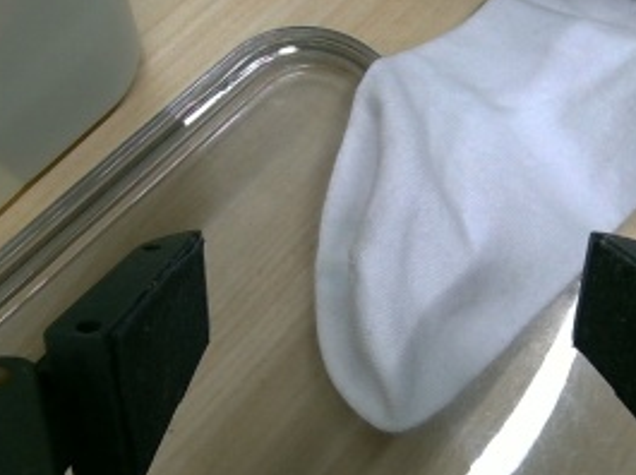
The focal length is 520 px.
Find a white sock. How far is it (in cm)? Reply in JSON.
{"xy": [524, 123], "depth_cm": 15.0}
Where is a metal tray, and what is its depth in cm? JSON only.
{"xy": [531, 473], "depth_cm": 13.7}
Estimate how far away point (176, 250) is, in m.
0.086
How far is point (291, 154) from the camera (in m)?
0.150
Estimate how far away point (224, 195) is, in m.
0.145
